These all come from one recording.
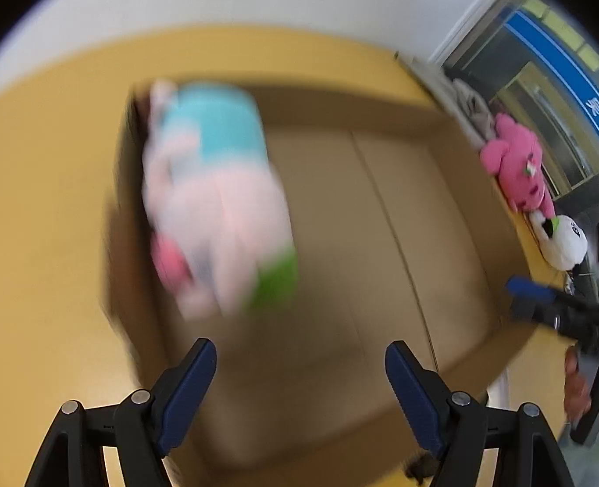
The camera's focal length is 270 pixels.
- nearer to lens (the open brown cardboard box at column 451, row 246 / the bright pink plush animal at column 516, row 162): open brown cardboard box
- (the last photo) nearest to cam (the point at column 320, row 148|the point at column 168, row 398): point at column 168, row 398
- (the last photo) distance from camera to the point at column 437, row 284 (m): 0.30
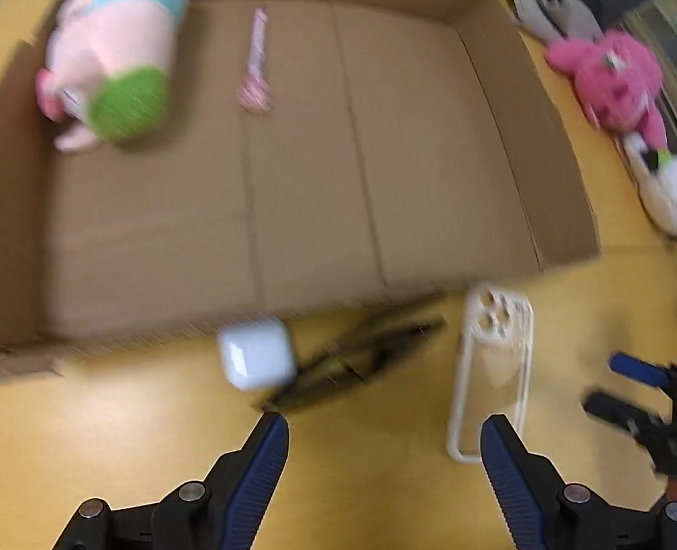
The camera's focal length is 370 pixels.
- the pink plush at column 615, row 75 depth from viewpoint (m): 0.36
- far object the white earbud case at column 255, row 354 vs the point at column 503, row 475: white earbud case at column 255, row 354
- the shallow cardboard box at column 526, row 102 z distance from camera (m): 0.32
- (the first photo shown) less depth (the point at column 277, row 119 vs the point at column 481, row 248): point at column 277, row 119
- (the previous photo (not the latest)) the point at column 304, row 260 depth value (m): 0.26
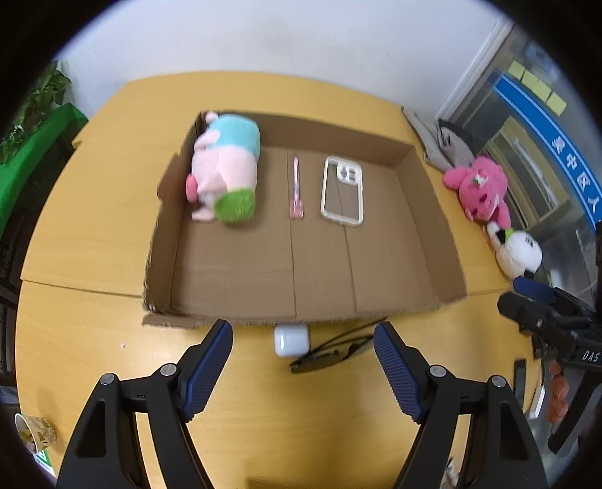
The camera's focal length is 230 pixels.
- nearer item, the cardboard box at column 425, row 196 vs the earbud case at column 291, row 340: earbud case
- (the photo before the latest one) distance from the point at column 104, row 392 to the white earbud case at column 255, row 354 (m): 0.12
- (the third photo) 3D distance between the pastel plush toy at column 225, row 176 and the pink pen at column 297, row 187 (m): 0.15
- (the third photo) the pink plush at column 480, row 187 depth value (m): 0.44
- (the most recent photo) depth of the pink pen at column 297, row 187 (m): 0.39
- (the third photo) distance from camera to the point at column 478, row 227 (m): 0.51
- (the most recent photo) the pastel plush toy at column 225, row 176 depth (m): 0.27
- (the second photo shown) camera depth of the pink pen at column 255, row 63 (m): 0.29
